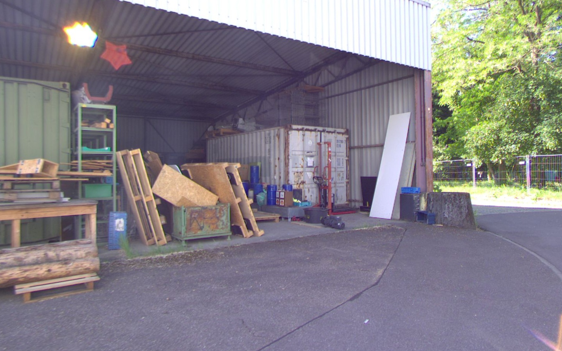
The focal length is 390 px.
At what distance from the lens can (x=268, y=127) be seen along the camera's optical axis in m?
12.1

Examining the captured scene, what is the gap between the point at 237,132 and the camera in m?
13.8

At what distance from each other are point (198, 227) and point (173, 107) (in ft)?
44.4

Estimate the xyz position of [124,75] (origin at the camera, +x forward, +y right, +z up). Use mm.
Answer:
(14094, -5700, 3496)

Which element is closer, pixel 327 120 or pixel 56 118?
pixel 56 118

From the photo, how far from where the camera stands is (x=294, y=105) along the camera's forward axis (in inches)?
522

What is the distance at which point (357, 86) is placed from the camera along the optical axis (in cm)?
1255

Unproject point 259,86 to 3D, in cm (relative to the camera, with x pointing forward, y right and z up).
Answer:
(1677, -93, 374)

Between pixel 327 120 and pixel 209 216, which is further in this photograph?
pixel 327 120

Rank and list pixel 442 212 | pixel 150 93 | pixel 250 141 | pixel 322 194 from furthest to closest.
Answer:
pixel 150 93
pixel 250 141
pixel 322 194
pixel 442 212

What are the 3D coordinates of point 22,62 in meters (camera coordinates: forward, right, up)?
(12.40, -8.24, 3.47)

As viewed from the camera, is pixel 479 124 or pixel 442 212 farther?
pixel 479 124

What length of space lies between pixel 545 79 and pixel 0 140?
20232 mm

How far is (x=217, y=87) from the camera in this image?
16.1 m

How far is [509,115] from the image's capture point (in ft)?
64.9

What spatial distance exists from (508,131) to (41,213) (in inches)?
783

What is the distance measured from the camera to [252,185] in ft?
38.7

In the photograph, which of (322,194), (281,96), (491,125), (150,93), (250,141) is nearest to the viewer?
(322,194)

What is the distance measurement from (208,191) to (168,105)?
485 inches

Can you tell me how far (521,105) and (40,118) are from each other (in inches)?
864

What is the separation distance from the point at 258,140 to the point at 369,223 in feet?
16.4

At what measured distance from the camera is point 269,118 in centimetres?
1424

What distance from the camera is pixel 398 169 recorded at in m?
10.6
